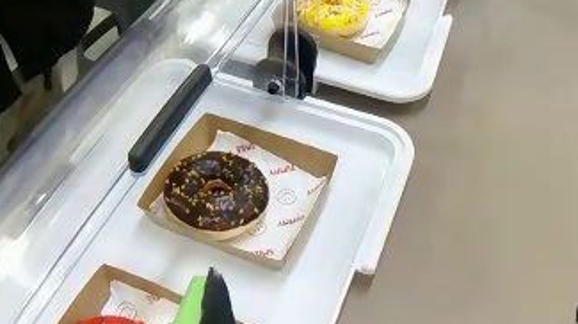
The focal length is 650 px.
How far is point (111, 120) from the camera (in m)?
0.39
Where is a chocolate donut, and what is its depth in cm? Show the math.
Pixel: (214, 191)
Edge pixels: (164, 183), (267, 200)
Apparent size = √((267 - 164)² + (200 - 183)²) = 104 px
Actual size ≈ 9.3 cm
Distance = focal length · actual size / apparent size = 650 · 9.3 / 104 = 58.1 cm
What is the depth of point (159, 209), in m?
0.54
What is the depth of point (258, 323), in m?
0.49
